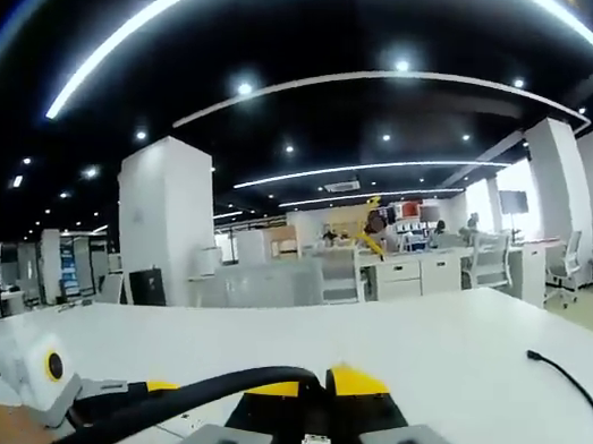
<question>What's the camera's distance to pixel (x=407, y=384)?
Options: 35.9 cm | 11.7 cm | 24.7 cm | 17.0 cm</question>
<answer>24.7 cm</answer>
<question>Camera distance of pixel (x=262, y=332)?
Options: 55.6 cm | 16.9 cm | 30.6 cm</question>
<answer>55.6 cm</answer>
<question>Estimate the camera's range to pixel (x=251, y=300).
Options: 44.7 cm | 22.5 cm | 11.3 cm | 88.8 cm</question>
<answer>88.8 cm</answer>
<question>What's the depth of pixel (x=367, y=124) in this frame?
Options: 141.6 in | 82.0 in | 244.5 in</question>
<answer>141.6 in</answer>
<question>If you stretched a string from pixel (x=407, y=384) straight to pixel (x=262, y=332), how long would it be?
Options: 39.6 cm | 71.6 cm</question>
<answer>39.6 cm</answer>
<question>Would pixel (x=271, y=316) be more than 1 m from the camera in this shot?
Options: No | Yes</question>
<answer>No</answer>
